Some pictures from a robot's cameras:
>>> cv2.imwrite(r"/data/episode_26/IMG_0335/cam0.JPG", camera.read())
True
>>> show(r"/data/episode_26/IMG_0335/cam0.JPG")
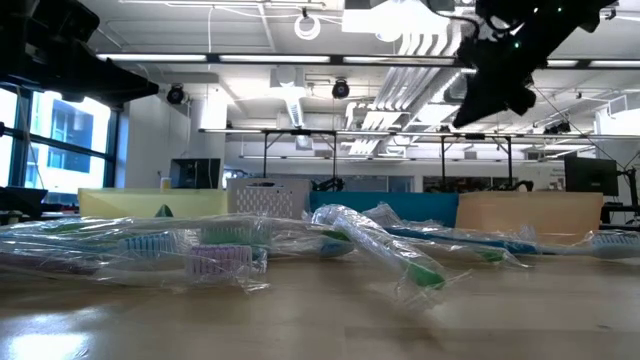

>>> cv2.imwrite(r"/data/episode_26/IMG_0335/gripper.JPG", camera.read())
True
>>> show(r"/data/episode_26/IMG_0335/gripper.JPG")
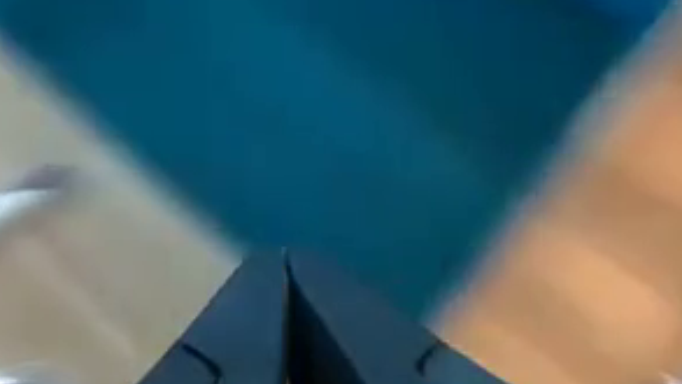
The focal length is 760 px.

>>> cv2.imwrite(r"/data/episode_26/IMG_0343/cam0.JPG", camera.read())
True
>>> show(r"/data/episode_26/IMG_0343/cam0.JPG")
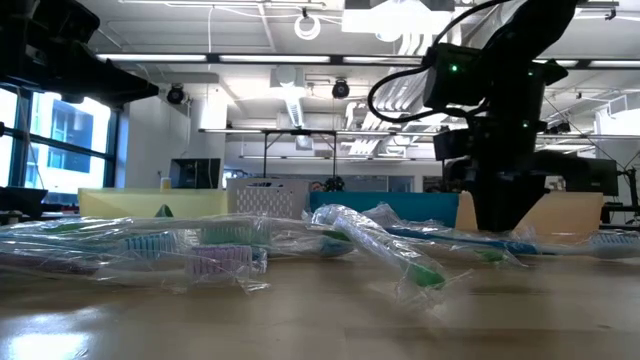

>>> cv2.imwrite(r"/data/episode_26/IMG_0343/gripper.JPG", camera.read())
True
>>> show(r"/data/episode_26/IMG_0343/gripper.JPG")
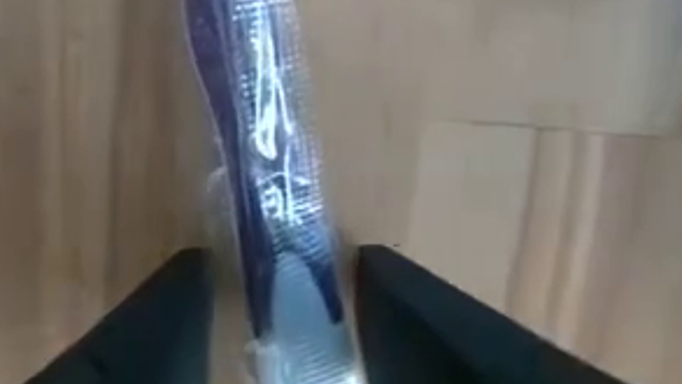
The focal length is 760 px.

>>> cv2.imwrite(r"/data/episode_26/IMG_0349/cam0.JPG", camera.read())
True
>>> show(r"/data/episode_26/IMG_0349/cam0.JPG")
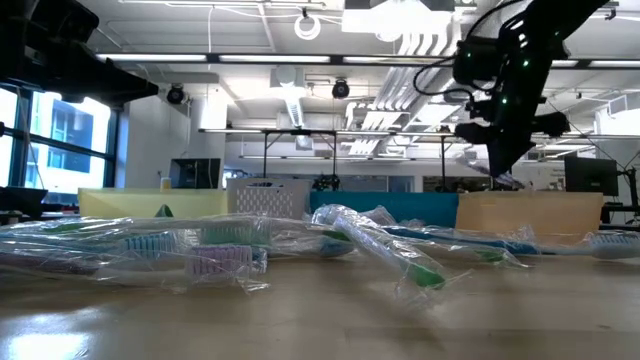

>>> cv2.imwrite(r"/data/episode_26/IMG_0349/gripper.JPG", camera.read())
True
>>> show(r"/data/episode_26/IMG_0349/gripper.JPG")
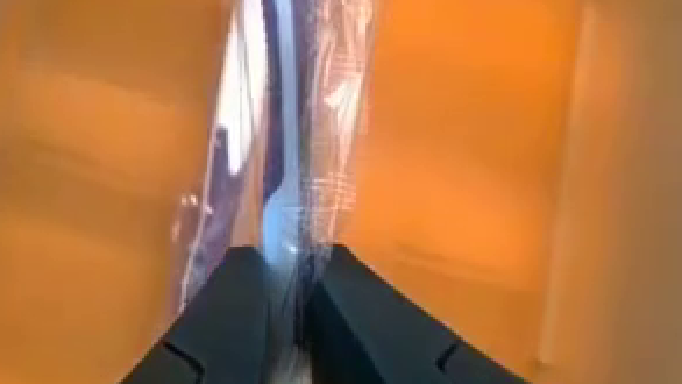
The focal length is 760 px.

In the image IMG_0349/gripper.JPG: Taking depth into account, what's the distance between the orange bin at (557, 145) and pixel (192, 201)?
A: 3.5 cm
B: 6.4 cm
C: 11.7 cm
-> C
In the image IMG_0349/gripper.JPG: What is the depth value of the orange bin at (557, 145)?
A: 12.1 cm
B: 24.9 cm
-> B
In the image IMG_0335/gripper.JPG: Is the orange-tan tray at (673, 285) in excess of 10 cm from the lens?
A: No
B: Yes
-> B
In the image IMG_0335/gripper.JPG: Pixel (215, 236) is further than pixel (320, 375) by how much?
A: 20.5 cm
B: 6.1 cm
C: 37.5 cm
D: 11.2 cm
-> A
